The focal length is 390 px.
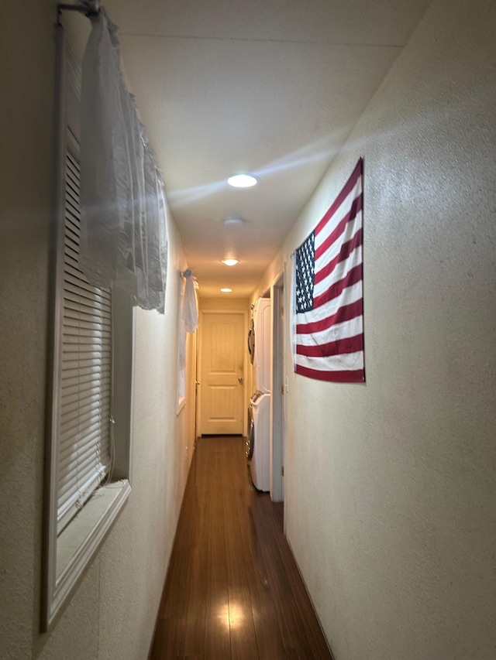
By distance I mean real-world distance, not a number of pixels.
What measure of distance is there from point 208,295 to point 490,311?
18.9 feet

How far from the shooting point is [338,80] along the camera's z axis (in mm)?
1267

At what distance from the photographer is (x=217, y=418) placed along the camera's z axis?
6555 millimetres

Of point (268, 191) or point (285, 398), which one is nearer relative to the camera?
point (268, 191)

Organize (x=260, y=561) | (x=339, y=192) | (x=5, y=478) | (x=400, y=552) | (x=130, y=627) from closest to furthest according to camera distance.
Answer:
1. (x=5, y=478)
2. (x=400, y=552)
3. (x=130, y=627)
4. (x=339, y=192)
5. (x=260, y=561)

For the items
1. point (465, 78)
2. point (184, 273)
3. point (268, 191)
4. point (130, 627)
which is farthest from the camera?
point (184, 273)

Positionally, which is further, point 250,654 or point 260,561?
point 260,561

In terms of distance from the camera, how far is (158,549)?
6.72 feet

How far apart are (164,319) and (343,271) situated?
1084 millimetres

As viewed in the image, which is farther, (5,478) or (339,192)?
(339,192)

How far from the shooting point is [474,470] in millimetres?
796

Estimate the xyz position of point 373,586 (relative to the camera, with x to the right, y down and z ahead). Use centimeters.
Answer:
(42, 86, 131)

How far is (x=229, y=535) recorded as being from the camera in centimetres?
294

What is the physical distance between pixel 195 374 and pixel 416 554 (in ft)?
15.7

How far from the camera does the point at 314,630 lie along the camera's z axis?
1942 millimetres

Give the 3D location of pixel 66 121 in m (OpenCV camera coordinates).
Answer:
(-0.39, -0.45, 0.84)

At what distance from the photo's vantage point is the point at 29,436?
67 cm

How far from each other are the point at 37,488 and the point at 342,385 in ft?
4.08

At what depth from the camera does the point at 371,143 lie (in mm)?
1373

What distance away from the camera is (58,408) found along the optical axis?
2.56ft

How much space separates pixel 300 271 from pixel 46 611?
2079 mm

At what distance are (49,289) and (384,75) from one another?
1199mm

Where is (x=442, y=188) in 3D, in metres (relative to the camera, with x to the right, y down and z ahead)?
(0.46, -0.34, 0.93)
